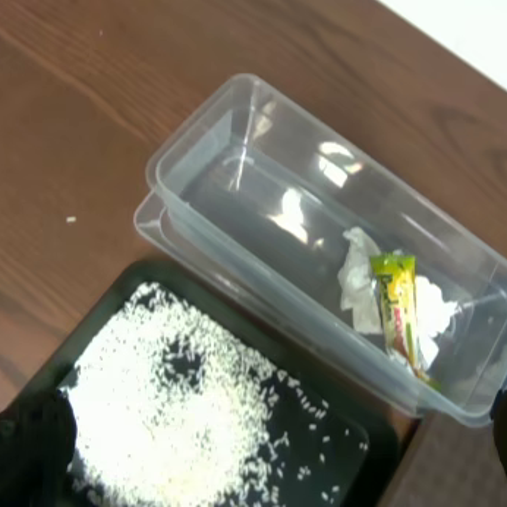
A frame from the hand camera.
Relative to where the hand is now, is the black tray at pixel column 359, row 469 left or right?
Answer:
Right
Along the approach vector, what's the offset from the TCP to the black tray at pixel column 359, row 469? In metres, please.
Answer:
About 0.211 metres
